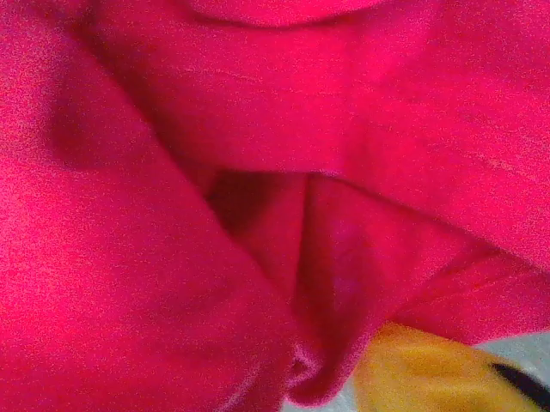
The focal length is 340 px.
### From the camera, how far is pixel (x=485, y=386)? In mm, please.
about 58 mm

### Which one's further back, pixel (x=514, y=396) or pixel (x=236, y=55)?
pixel (x=236, y=55)

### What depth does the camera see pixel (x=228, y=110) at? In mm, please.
about 81 mm

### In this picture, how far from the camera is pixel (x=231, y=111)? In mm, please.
about 81 mm

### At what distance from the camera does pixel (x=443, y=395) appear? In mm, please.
about 55 mm

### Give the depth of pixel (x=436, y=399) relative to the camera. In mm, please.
about 54 mm

